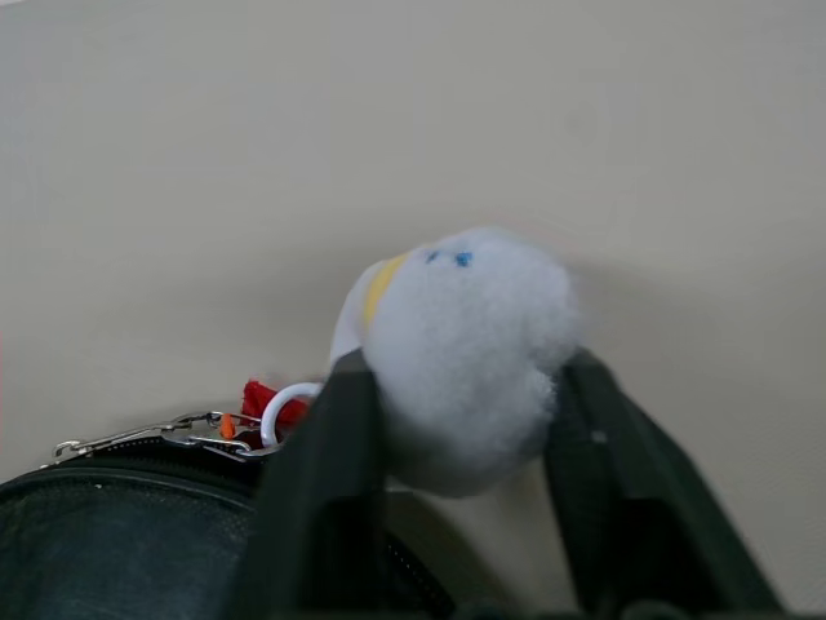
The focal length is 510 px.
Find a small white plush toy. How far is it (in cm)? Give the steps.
Pixel: (462, 322)
Opposite edges: (413, 251), (526, 460)
Size in pixels = √((526 − 413)² + (460 − 251)²) = 238 px
Real size ≈ 3.8 cm
Depth = focal length × real size ÷ size in pixels = 510 × 3.8 ÷ 238 = 8.1 cm
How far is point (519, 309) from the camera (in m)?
0.075
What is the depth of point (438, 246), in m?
0.086
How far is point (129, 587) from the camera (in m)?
0.111
